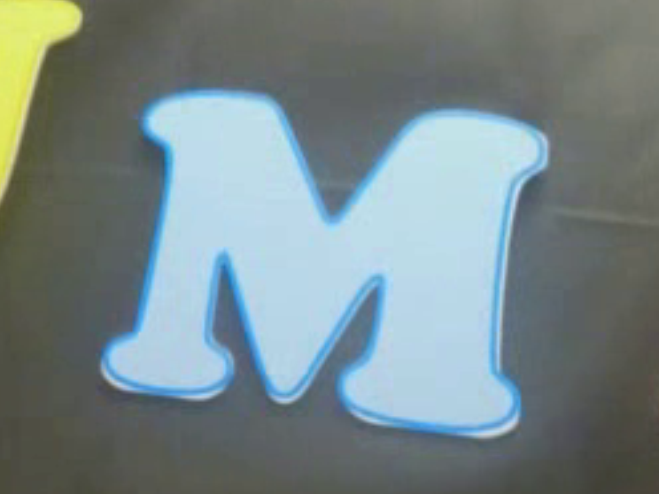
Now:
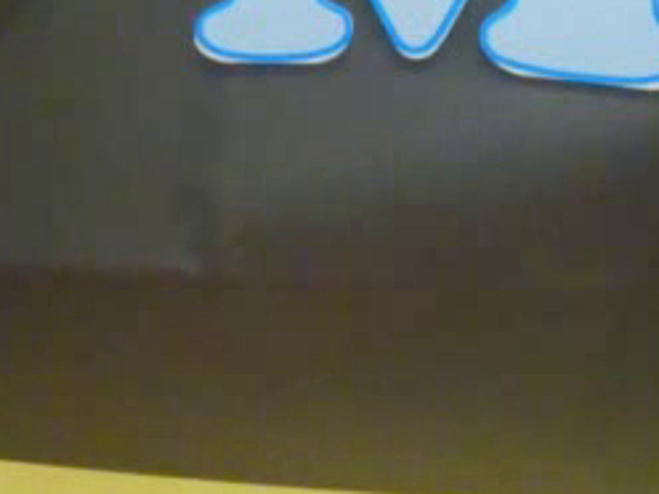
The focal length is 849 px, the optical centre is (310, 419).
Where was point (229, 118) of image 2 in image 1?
[123, 438]
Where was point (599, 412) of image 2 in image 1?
out of view
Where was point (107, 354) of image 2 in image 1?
out of view
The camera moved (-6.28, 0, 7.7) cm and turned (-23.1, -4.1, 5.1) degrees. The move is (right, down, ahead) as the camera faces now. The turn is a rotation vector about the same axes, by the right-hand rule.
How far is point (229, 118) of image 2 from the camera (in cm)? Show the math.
Match in image 1: (123, 438)
Lens distortion: too large to triangulate
Depth: about 56.5 cm
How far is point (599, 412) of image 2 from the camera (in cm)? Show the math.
Match in image 1: out of view, so can't triangulate
Depth: about 64.0 cm
